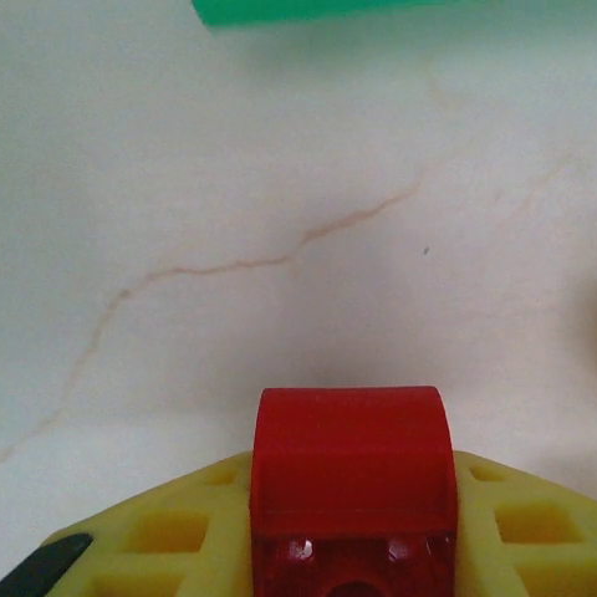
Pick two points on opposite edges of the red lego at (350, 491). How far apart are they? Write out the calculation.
Physical size ≈ 3.0 cm
Endpoints: (251, 491), (455, 491)
Size in pixels = 455 - 251 = 204 px
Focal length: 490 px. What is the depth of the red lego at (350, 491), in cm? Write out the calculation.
Depth = focal length × physical size / size in pixels = 490 × 3.0 / 204 = 7.2 cm
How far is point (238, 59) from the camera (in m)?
0.108
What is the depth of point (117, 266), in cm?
11.2
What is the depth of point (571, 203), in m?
0.115
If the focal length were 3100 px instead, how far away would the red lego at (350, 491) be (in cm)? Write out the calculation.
Depth = focal length × physical size / size in pixels = 3100 × 3.0 / 204 = 45.6 cm
